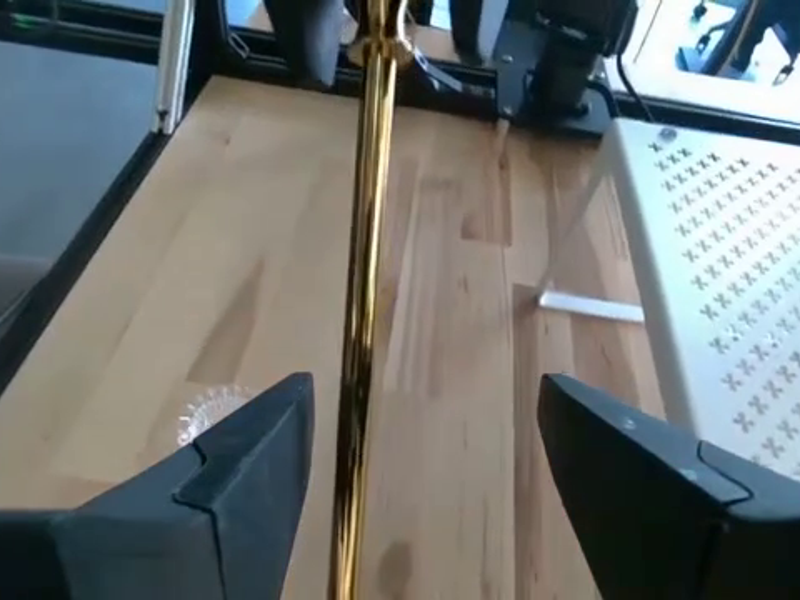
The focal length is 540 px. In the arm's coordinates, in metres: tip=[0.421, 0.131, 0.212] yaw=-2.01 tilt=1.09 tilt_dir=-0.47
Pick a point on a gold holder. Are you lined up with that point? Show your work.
Gold holder: pixel (380, 50)
Going straight down, the gripper lands: below the image
Error right in the image: about -0.014 m
Error up in the image: about 0.037 m
Image right, in the arm's axes = (cos(yaw), sin(yaw)) = (cos(-2.01), sin(-2.01)) = (-0.425, -0.905)
Image up, in the arm's axes = (-sin(yaw), cos(yaw)) = (0.905, -0.425)
Move = error right * image right + error up * image up = -0.014 * (-0.425, -0.905) + 0.037 * (0.905, -0.425) = (0.039, -0.003) m
Target = tip + move = (0.421, 0.131) + (0.039, -0.003) = (0.460, 0.128) m
Distance to move = sqrt(0.039^2 + (-0.003)^2) = 0.039 m
Lined up (within 0.02 m)? 0.039 >= 0.02, so no
